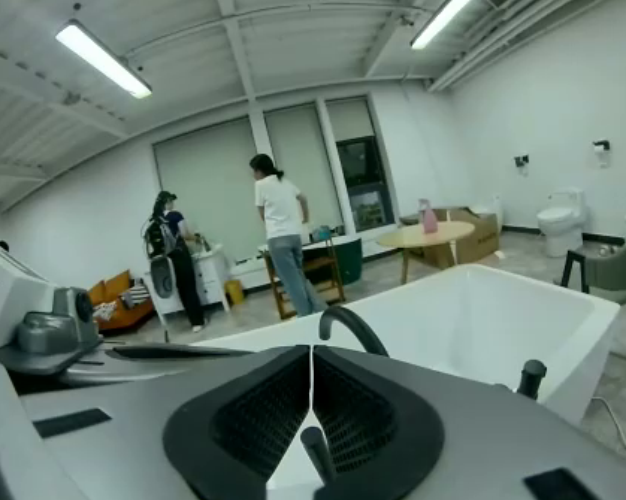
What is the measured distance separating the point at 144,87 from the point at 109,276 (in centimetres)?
275.8

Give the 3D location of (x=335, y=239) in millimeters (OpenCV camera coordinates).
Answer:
(281, -130, 2819)

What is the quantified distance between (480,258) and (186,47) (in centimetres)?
378.2

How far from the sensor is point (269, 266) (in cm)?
214.7

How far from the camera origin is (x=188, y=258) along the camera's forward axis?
91.03 inches

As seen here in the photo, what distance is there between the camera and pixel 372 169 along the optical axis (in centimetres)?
324.5

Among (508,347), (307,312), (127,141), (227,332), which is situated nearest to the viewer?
(508,347)

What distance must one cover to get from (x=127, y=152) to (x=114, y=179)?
445 millimetres

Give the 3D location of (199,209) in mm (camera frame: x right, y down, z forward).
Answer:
(-1593, -548, 2940)

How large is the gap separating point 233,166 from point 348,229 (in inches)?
72.59

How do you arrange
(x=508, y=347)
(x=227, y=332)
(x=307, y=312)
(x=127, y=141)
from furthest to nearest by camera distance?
1. (x=127, y=141)
2. (x=227, y=332)
3. (x=307, y=312)
4. (x=508, y=347)

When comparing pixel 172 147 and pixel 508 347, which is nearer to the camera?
pixel 508 347

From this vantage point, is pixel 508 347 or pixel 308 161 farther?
pixel 308 161

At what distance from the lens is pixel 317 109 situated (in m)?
2.865

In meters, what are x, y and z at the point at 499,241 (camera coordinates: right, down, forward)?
(2.484, -0.080, 2.485)

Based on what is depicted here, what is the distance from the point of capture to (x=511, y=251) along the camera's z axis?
209.4cm

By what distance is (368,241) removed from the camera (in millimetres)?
3253

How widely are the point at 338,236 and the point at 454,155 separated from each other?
7.664ft

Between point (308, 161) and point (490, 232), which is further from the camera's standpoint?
point (308, 161)

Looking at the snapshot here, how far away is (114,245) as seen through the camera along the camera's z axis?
2731 mm

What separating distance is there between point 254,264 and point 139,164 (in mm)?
2229

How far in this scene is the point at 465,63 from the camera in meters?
2.012

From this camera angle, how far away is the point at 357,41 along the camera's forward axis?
2006 mm
